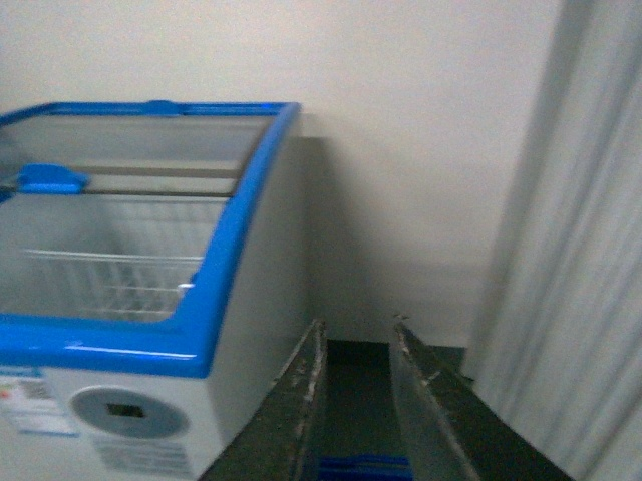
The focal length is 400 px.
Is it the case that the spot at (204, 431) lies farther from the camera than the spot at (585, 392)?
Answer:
No
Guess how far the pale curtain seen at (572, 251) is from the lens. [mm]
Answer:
588 mm
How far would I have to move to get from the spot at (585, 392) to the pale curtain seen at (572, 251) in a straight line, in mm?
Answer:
201 mm
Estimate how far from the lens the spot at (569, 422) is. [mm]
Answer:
592 mm
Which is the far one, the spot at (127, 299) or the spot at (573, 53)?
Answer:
The spot at (127, 299)
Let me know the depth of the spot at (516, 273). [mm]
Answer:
748 mm
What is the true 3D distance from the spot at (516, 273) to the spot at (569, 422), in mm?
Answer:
264 mm
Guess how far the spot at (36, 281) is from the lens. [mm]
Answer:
696 mm
